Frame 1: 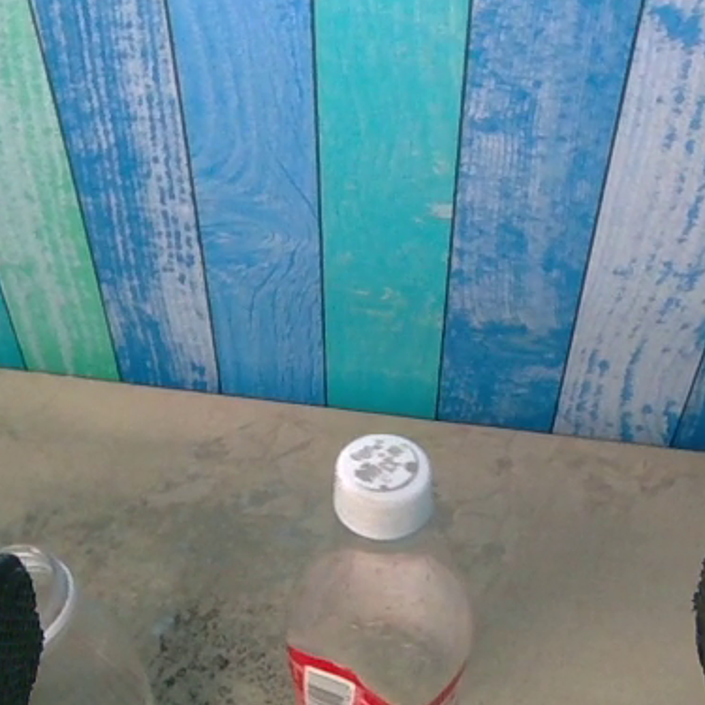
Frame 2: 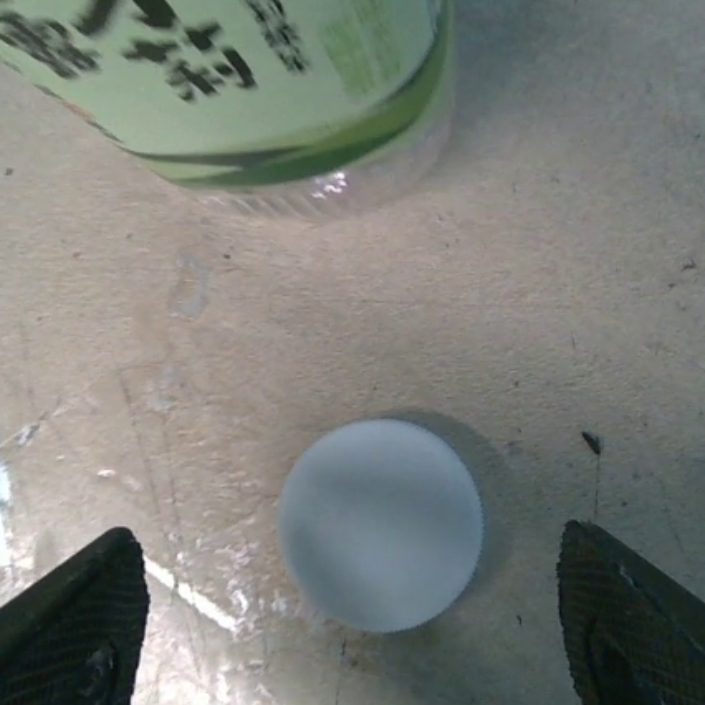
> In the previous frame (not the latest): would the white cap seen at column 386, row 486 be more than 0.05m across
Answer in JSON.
{"value": false}
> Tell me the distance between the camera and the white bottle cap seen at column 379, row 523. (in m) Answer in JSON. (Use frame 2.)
{"value_m": 0.125}
